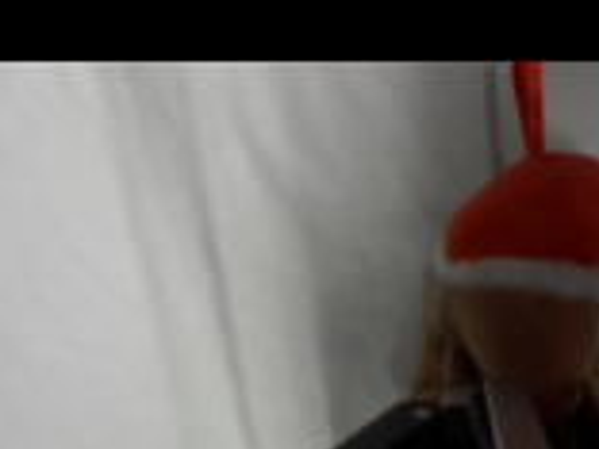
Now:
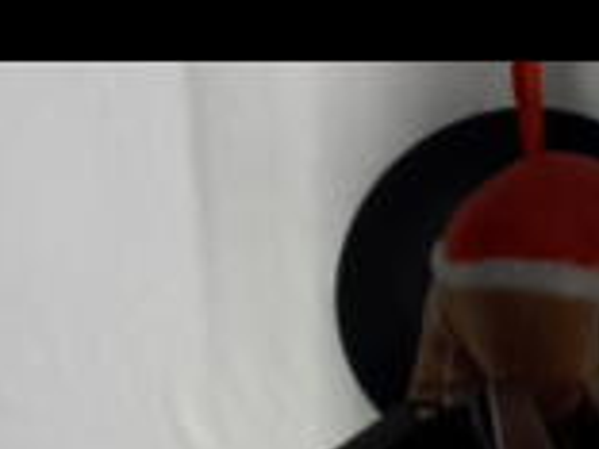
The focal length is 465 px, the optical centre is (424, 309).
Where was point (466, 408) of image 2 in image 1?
on the gripper
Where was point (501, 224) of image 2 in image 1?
moved
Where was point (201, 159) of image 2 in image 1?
out of view
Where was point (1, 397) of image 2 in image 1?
out of view
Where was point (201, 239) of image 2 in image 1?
out of view
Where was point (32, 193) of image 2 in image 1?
out of view
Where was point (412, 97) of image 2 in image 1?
out of view
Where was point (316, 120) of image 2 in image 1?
out of view
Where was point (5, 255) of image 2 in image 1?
out of view
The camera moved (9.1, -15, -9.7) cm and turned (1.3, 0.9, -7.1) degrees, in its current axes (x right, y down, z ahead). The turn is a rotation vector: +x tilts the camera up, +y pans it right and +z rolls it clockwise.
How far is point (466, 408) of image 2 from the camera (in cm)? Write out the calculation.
In image 1: it moves with the camera, so can't triangulate
Estimated depth ≈ 11.5 cm
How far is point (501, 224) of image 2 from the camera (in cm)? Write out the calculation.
In image 1: it moved, so can't triangulate
Estimated depth ≈ 14.2 cm
